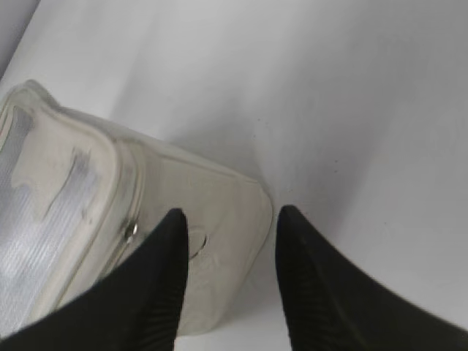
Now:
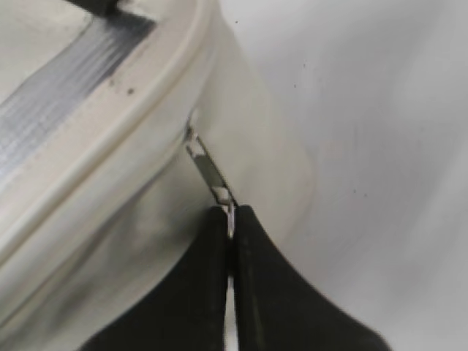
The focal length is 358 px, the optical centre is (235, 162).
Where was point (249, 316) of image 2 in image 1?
on the gripper
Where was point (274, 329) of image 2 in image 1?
on the gripper
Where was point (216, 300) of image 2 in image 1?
on the gripper
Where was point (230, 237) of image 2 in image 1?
on the gripper
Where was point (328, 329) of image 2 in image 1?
on the gripper
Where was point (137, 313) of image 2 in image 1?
on the gripper
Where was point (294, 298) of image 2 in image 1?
on the gripper
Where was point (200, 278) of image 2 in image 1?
on the gripper
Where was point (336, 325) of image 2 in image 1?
on the gripper
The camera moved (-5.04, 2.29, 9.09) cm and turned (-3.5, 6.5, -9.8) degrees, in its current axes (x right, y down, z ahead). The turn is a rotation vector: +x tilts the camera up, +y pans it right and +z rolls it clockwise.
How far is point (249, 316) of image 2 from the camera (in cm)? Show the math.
In image 1: it moves with the camera, so can't triangulate
Depth ≈ 6.5 cm
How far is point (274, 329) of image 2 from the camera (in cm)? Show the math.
In image 1: it moves with the camera, so can't triangulate
Depth ≈ 5.9 cm
